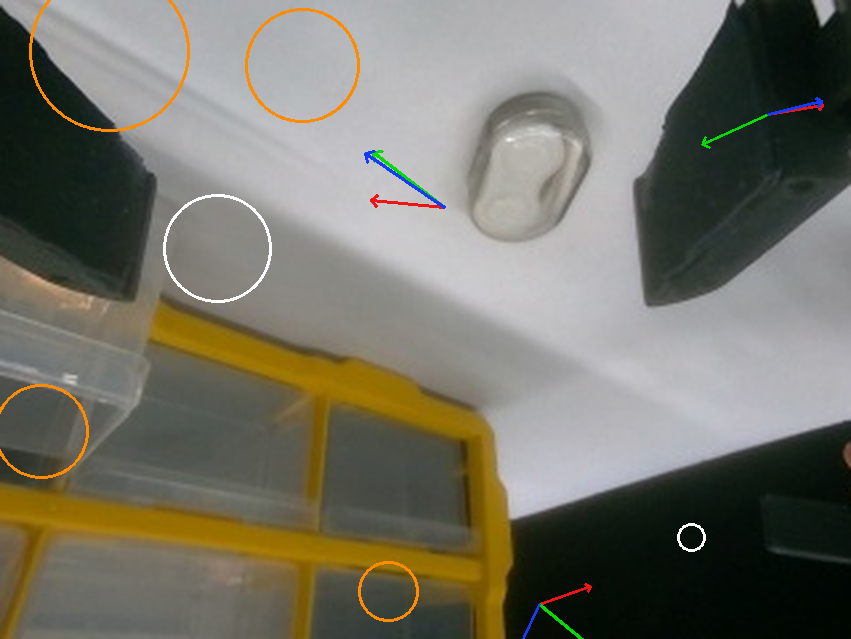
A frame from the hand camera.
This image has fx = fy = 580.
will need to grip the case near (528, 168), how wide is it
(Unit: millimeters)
42 mm

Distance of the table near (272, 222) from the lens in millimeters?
262 mm

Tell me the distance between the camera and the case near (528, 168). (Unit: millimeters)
217 mm

